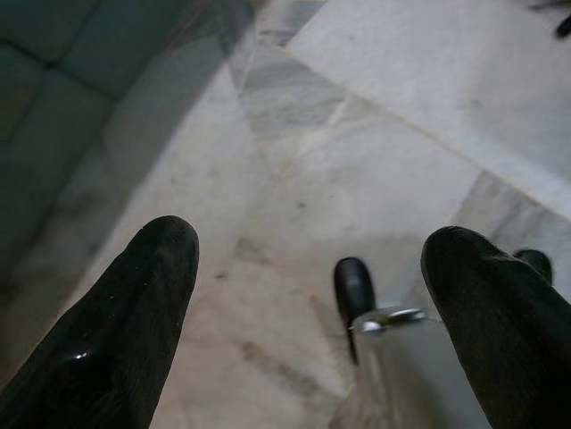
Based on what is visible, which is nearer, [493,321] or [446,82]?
[493,321]

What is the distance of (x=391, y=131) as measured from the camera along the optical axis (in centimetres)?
67.9

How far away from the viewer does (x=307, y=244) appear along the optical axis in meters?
0.681

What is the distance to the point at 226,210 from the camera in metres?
0.706

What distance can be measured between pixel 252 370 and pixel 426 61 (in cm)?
66.6

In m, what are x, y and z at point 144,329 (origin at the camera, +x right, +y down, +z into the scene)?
(-0.026, 0.021, 0.066)

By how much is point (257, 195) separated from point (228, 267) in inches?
5.85

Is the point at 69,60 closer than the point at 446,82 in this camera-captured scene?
Yes

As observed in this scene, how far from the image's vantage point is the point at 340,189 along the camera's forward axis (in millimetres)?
682

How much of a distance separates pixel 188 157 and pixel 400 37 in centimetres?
46.8

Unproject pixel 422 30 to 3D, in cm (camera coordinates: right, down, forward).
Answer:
(25.2, -34.4, 68.5)

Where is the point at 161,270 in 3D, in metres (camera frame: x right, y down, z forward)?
(-0.027, 0.012, 0.076)

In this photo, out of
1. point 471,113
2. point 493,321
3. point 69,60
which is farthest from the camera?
point 471,113

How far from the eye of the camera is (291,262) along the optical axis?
683 millimetres

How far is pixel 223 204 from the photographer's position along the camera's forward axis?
0.707m

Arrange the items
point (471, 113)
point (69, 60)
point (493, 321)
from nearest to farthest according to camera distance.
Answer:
point (493, 321)
point (69, 60)
point (471, 113)

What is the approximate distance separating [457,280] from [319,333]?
619mm

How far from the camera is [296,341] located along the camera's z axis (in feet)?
2.218

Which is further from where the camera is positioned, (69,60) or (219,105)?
(219,105)

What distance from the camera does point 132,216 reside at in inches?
29.48

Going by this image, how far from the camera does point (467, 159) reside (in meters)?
0.661

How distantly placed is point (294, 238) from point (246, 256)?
0.322 feet
